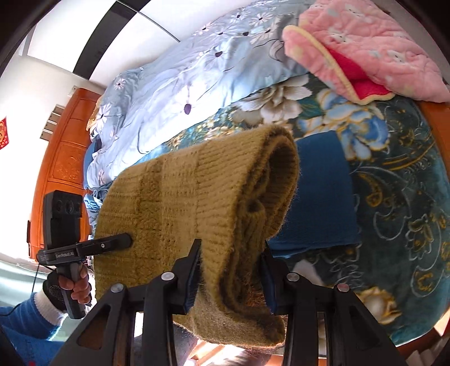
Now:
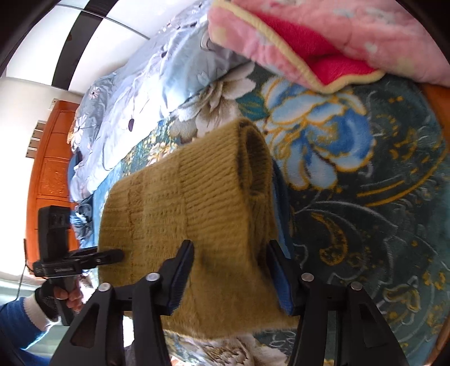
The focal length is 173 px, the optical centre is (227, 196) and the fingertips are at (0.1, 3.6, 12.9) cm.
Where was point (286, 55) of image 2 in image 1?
[340, 77]
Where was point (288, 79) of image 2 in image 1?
[337, 92]
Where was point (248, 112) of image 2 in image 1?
[308, 110]
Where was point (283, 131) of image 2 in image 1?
[335, 124]
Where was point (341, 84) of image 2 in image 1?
[369, 100]
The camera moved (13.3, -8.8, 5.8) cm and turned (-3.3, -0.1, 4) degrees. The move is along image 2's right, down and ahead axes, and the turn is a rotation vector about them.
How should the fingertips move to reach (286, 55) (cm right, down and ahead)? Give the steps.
Same point in image 1: (340, 77)
Lens distortion: too large to triangulate
Depth ≈ 15.0 cm
Right of the camera ≈ 7.2 cm
Down from the camera ≈ -17.3 cm
From the fingertips = (right, down, depth) - fingertips = (7.2, -17.3, 15.0) - (0.1, 3.6, 12.9) = (7.1, -20.9, 2.1) cm
Would closing now pinch that exact spot? no
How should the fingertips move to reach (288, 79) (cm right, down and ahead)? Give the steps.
Same point in image 1: (337, 92)
Lens distortion: too large to triangulate
Depth ≈ 18.8 cm
Right of the camera ≈ 8.5 cm
Down from the camera ≈ -16.2 cm
From the fingertips = (right, down, depth) - fingertips = (8.5, -16.2, 18.8) - (0.1, 3.6, 12.9) = (8.4, -19.8, 5.9) cm
Would closing now pinch that exact spot? no
